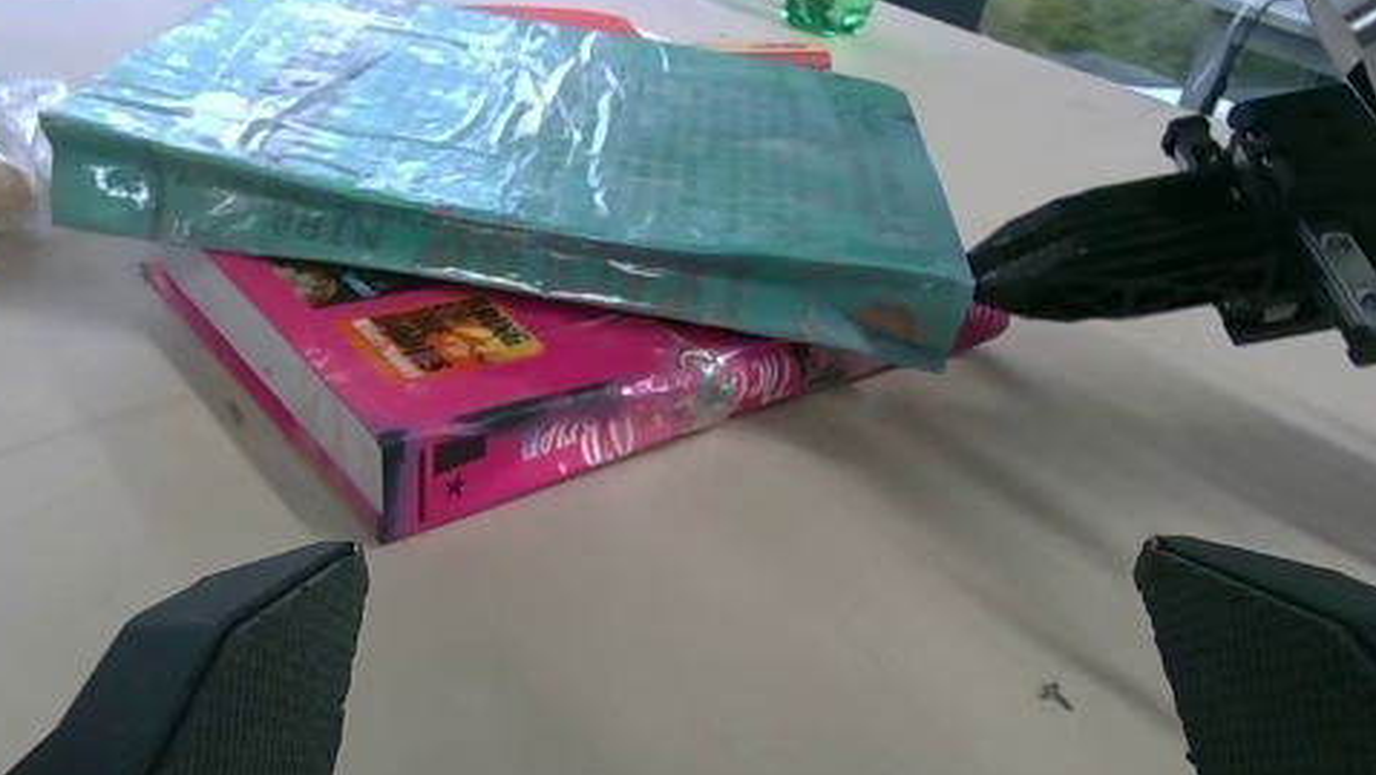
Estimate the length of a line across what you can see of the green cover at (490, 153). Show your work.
Physical span ≈ 25.0 cm
Edges: (84, 87), (953, 229)
Span in the image = √((953 − 84)² + (229 − 87)²) = 881 px
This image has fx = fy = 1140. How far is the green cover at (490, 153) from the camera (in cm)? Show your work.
Depth = focal length × physical span ÷ span in the image = 1140 × 25.0 ÷ 881 = 32.3 cm
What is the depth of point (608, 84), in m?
0.397
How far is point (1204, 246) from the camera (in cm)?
31.0
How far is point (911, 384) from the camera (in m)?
0.375
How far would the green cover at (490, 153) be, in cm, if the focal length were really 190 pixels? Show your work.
Depth = focal length × physical span ÷ span in the image = 190 × 25.0 ÷ 881 = 5.4 cm
